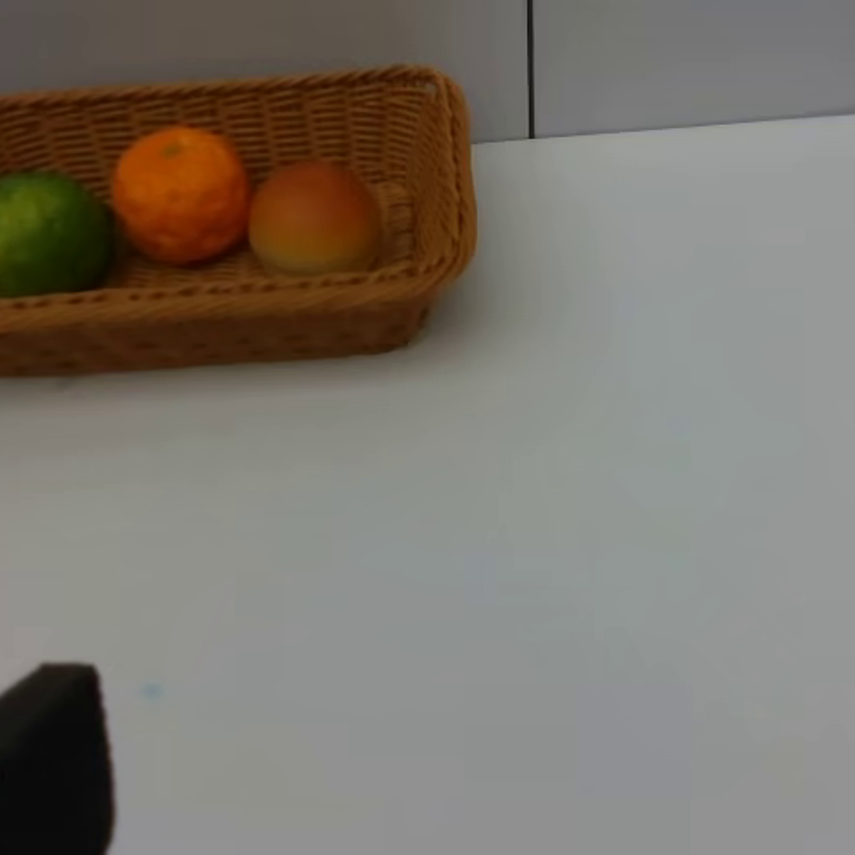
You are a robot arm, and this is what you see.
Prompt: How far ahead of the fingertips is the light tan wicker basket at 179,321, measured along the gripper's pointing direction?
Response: 37.9 centimeters ahead.

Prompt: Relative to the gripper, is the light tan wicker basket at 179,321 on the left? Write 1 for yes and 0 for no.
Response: 1

